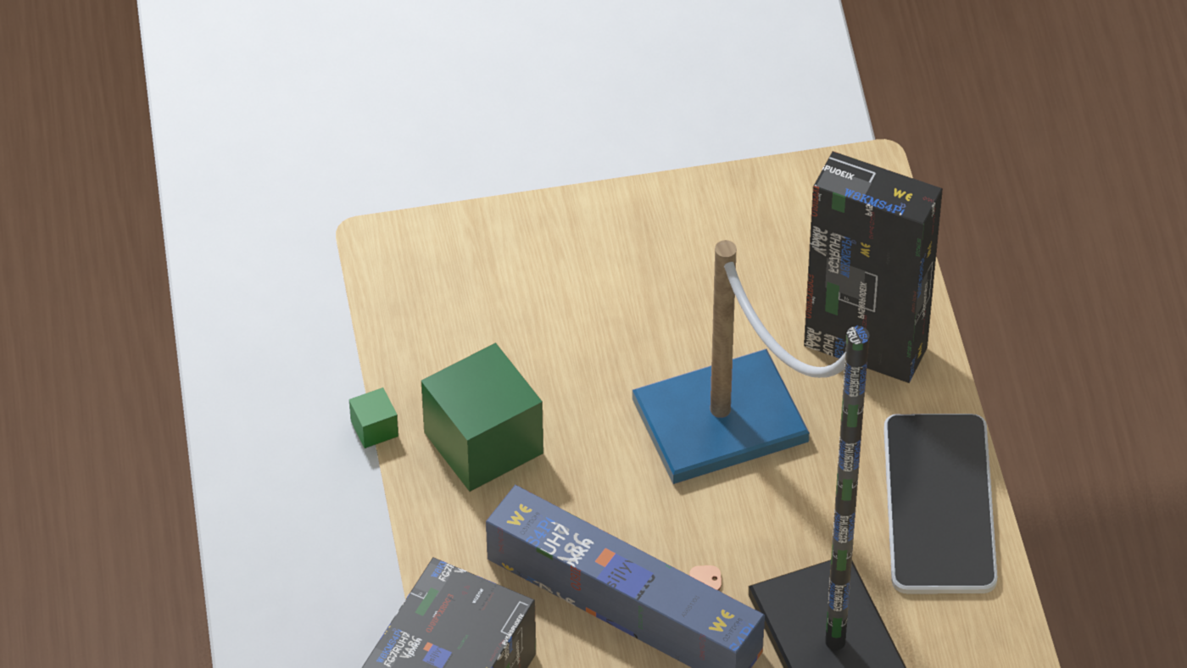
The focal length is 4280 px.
(1) Which of the spot at pixel 1111,495 and the cube at 482,416 is the camera farther from?
1) the cube at 482,416
2) the spot at pixel 1111,495
Solution: 2
(2) Which of the spot at pixel 562,73 and the spot at pixel 36,516 is the camera farther from?
1) the spot at pixel 562,73
2) the spot at pixel 36,516
Solution: 2
(3) Which of the spot at pixel 943,254 and the block at 373,417 is the camera farther from?
1) the spot at pixel 943,254
2) the block at 373,417
Solution: 1
(4) In three-dimensional space, how far apart are the spot at pixel 481,360 and the box at 622,584?
1) 0.1m
2) 0.2m
Solution: 2
